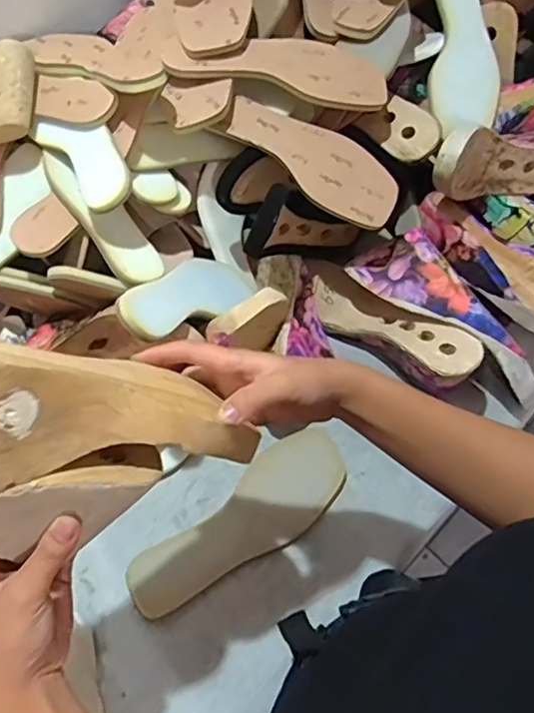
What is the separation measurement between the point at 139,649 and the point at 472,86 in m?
0.704

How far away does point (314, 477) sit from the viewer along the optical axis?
0.632 meters

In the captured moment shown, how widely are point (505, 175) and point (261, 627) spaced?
0.546m

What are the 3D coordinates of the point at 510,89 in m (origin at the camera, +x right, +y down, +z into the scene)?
(0.288, -0.317, 0.673)

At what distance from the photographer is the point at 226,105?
588 mm

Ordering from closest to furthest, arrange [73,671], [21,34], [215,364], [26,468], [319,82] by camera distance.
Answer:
[26,468], [215,364], [73,671], [319,82], [21,34]

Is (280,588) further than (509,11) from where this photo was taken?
No

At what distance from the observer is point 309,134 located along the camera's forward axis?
61.7 cm

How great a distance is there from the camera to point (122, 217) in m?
0.582

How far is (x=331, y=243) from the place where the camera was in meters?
0.704

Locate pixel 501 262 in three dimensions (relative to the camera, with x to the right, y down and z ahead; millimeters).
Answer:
(250, -103, 628)

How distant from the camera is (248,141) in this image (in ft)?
1.996

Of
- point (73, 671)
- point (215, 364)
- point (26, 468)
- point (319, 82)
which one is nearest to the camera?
point (26, 468)

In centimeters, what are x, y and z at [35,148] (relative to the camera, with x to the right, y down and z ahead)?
(-25.9, -23.3, 62.5)

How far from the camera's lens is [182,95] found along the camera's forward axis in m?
0.601

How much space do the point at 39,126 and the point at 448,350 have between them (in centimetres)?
49.5

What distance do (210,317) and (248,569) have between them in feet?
0.805

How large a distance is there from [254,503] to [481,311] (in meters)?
0.306

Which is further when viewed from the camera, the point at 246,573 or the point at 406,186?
the point at 406,186

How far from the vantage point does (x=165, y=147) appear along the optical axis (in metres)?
0.614

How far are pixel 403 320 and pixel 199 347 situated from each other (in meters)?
0.311

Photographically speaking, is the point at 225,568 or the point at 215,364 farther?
the point at 225,568

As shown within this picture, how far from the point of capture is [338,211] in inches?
23.73
